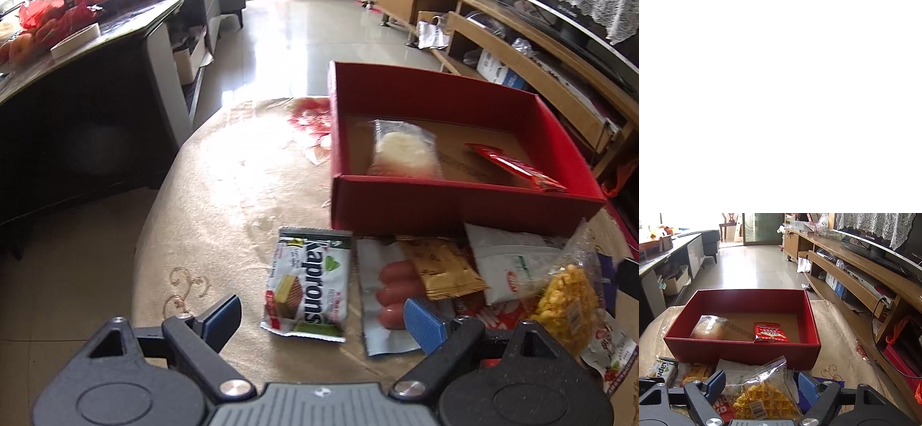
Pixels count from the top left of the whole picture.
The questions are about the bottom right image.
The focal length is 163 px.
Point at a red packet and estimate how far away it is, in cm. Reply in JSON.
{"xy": [771, 333], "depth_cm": 30.7}
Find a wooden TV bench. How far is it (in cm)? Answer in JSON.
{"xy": [874, 274], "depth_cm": 43.5}
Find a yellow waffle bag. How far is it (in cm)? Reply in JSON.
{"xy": [763, 399], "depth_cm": 20.8}
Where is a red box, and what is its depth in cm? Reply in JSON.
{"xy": [742, 351], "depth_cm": 26.7}
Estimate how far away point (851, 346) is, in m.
0.333
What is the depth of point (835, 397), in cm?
7.6
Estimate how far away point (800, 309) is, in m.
0.398
